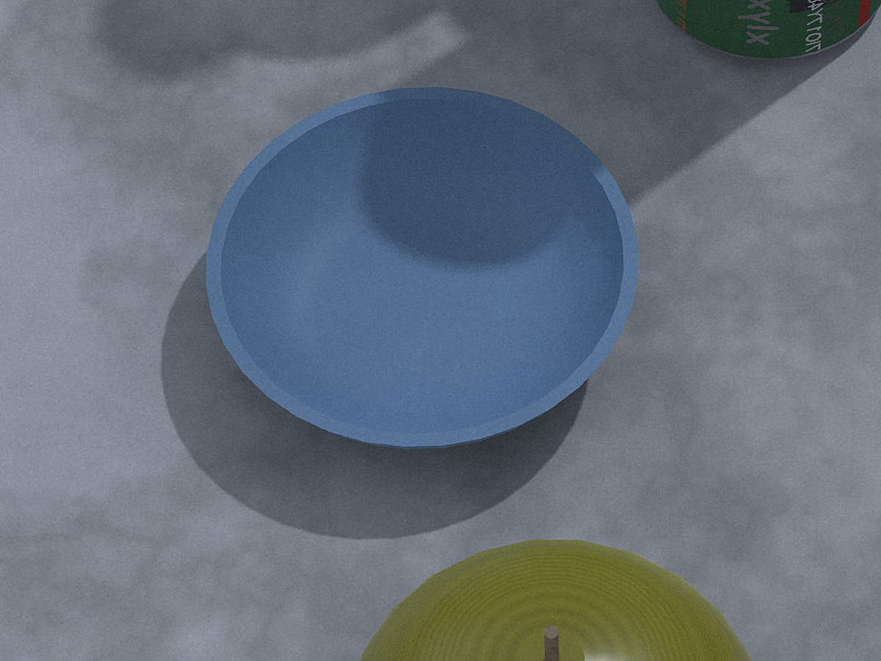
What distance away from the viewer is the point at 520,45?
34.26 inches

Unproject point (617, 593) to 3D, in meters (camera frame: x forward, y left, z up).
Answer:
(0.717, -0.031, -0.046)

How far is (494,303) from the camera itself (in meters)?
0.830

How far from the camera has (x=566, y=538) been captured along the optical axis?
2.636 feet

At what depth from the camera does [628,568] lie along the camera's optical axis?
725 millimetres

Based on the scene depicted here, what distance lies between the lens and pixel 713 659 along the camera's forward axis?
71.7 centimetres

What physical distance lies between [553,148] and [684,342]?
4.8cm

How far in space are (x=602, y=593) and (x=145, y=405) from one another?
0.143m

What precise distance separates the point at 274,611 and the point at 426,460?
45 millimetres

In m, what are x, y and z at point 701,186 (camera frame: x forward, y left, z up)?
(0.848, -0.054, 0.030)

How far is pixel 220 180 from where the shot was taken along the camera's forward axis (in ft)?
2.802

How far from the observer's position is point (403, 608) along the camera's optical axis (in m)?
0.730

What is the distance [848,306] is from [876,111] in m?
0.050

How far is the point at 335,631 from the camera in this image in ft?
2.606

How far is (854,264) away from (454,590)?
0.153 meters

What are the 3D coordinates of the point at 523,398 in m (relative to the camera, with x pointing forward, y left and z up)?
(0.811, -0.017, -0.013)

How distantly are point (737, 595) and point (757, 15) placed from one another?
12.8 centimetres

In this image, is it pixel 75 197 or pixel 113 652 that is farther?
pixel 75 197

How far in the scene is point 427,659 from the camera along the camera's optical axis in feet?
2.340

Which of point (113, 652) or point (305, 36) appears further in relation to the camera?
point (305, 36)
